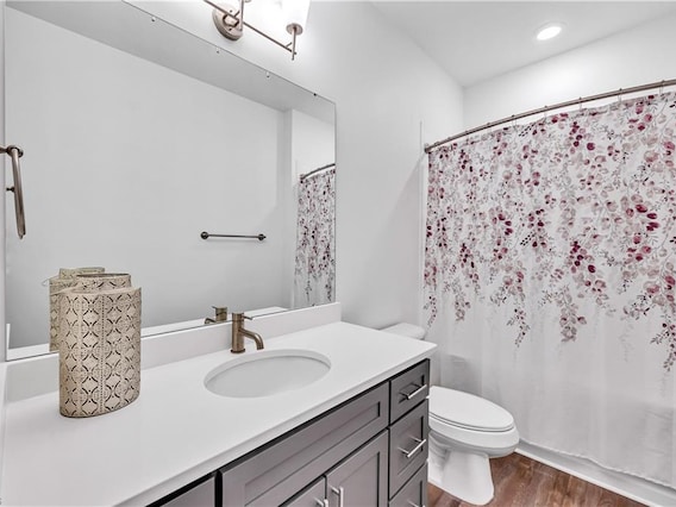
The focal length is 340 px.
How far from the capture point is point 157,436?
651 mm

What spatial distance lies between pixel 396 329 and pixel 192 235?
1.26m

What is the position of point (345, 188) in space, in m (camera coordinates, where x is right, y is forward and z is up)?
(0.04, 1.70, 0.32)

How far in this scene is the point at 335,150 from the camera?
5.34ft

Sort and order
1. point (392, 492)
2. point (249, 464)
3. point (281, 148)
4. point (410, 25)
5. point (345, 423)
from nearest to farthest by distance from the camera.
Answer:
1. point (249, 464)
2. point (345, 423)
3. point (392, 492)
4. point (281, 148)
5. point (410, 25)

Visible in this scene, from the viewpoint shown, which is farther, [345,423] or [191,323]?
[191,323]

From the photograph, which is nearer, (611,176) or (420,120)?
(611,176)

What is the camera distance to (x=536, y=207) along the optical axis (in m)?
1.80

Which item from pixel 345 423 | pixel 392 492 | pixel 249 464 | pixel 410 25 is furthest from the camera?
pixel 410 25

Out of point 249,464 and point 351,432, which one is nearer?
point 249,464

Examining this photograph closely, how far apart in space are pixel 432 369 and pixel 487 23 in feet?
6.94

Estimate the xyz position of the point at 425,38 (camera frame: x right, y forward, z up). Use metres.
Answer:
(0.54, 2.13, 1.34)

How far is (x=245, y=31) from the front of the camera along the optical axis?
1.28 m

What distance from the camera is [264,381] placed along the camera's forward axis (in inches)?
45.8

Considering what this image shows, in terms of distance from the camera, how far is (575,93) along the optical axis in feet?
7.39

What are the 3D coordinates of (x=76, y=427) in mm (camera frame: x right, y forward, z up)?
(-524, 668, -349)

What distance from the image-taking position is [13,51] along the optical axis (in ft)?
2.74

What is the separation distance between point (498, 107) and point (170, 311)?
2.64 m

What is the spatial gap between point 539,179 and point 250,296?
1.57 metres

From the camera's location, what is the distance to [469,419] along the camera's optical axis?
5.15 ft

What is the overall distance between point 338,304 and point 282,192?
0.59 metres

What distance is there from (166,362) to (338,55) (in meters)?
1.54

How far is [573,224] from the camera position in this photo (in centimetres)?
169
